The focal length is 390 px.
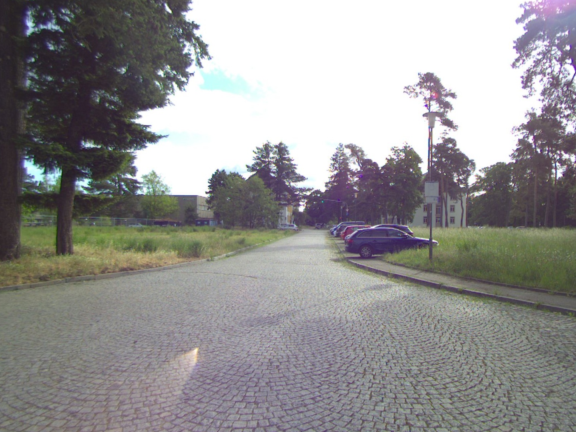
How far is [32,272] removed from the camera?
10.8 meters

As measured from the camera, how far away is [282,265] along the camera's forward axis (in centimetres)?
1430

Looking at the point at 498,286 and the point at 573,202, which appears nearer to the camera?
the point at 498,286

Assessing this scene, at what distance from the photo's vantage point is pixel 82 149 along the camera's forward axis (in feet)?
44.6

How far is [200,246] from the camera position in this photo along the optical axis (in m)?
18.2

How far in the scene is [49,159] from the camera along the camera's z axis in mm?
11842

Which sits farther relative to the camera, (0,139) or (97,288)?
(0,139)

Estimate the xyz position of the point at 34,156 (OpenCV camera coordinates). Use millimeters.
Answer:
(-7098, -1605, 11611)

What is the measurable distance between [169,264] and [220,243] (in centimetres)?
798

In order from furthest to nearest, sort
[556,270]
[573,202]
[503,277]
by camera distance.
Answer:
1. [573,202]
2. [503,277]
3. [556,270]

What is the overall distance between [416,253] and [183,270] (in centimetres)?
853

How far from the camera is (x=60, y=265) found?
38.0ft

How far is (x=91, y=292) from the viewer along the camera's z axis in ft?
29.6

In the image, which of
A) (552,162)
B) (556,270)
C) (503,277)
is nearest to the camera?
(556,270)

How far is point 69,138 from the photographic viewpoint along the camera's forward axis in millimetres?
13290

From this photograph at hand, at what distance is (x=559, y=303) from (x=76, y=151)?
45.1ft

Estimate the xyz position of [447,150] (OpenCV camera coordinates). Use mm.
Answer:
(30478, -11943, 73407)

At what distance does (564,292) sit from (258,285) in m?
7.04

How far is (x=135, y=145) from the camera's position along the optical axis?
13.7 metres

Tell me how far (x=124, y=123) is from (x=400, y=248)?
37.9 ft

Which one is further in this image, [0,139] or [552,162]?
[552,162]

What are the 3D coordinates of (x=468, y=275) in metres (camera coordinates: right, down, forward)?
(5.20, 1.64, 10.95)

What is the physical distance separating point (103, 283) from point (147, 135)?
17.7 feet
